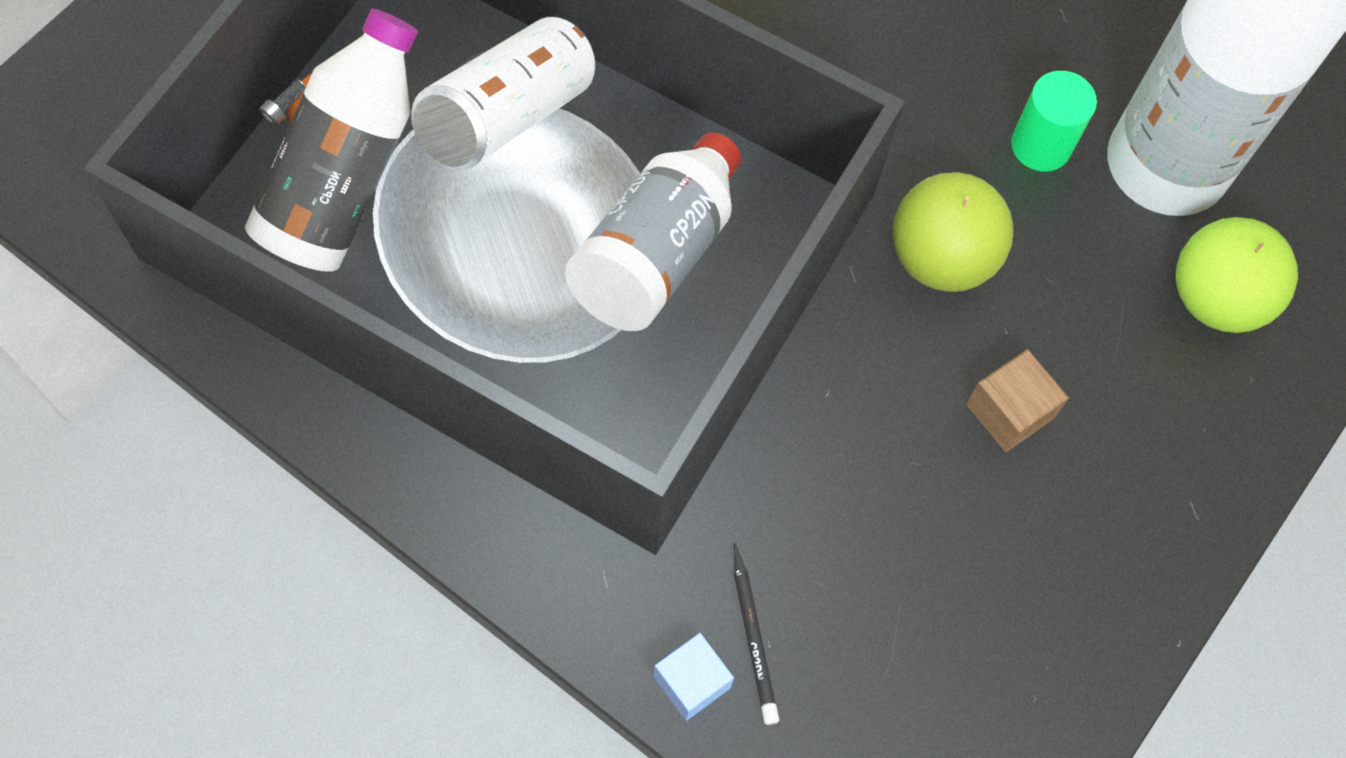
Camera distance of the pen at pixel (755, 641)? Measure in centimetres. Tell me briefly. The depth is 96.7 cm.
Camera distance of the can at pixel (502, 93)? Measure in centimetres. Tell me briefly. The depth is 93.5 cm.
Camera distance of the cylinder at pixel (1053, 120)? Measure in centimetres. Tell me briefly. The depth is 105.5 cm.
